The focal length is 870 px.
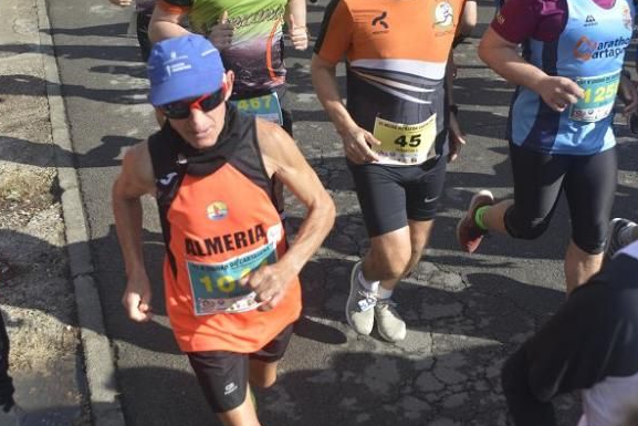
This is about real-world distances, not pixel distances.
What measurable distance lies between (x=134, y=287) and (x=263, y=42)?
204 cm

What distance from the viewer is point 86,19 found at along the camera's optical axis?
1104 cm

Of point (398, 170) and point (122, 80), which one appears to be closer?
point (398, 170)

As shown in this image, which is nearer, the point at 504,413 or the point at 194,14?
the point at 504,413

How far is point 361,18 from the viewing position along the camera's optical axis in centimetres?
388

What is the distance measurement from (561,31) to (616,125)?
11.6 feet

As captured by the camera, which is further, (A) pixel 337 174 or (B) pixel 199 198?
(A) pixel 337 174

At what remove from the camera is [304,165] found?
3125 mm

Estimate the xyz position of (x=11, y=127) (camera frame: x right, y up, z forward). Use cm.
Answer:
(-265, 74, 763)

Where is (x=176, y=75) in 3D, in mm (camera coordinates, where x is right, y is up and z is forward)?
(-447, 432, 2738)

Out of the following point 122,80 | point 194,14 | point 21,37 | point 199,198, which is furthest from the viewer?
point 21,37

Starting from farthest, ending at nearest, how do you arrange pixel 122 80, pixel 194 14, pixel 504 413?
pixel 122 80
pixel 194 14
pixel 504 413

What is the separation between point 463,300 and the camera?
473 cm

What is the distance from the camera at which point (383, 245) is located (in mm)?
4126

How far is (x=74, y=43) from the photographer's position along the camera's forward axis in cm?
1001

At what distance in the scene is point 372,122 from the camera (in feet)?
13.3

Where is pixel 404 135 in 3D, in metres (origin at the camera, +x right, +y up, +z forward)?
(0.40, 0.36, 4.01)

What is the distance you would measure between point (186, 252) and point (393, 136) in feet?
4.51

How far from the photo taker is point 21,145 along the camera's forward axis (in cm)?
722

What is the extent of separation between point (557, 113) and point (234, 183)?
5.35 ft

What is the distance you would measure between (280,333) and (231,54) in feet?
6.55

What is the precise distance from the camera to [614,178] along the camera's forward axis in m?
3.96

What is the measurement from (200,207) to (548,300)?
2439 millimetres
